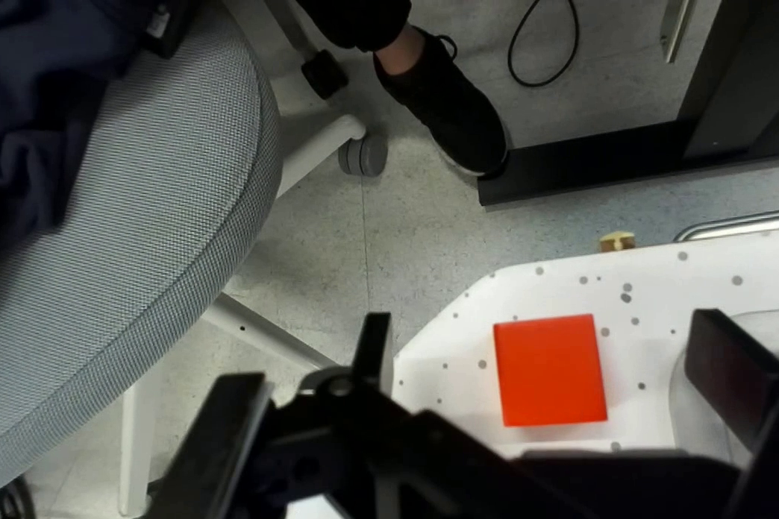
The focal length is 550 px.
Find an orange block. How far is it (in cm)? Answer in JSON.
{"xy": [550, 370], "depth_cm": 16.1}
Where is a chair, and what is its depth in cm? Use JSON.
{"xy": [160, 224], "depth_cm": 35.7}
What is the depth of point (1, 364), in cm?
36.6
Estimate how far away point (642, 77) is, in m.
0.756
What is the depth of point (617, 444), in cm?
17.4
